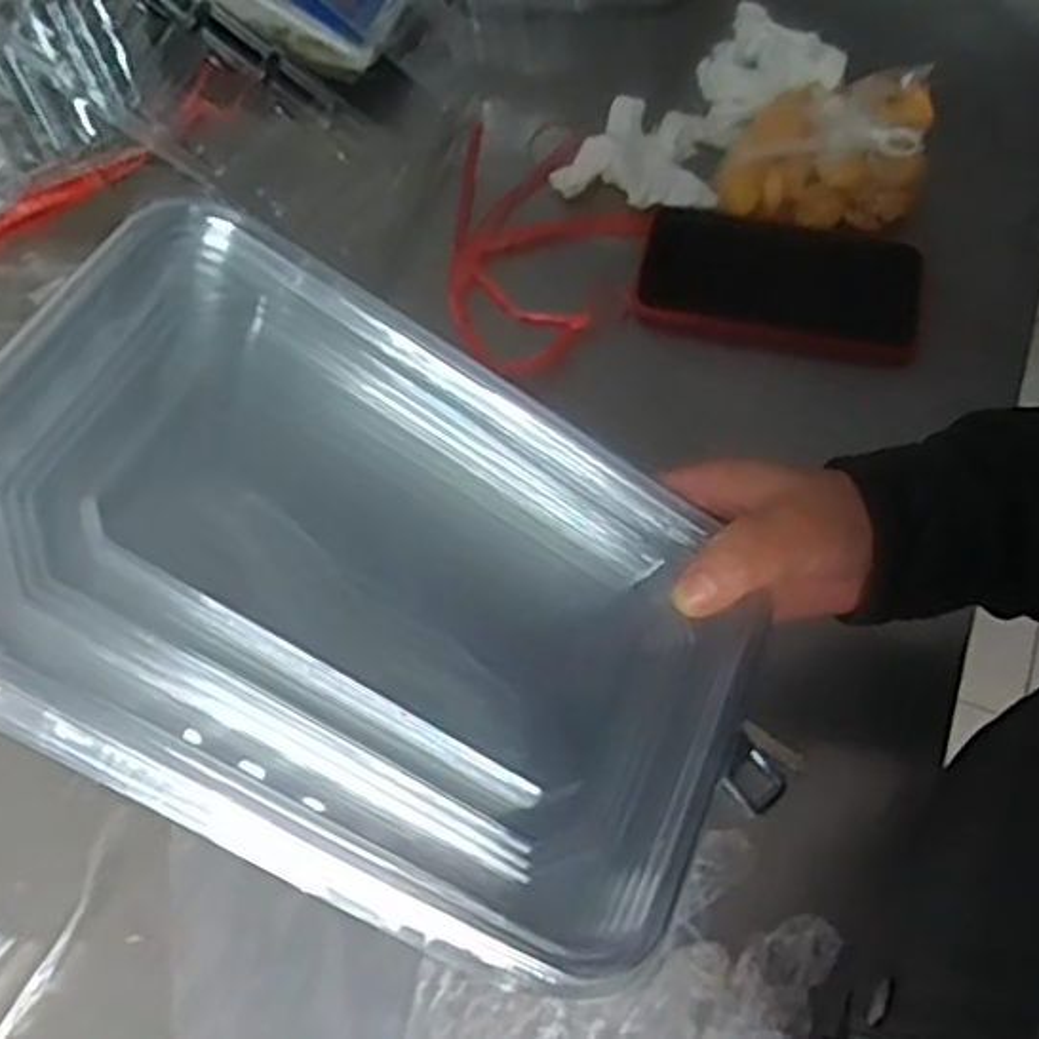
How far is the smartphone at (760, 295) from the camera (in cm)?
62.3
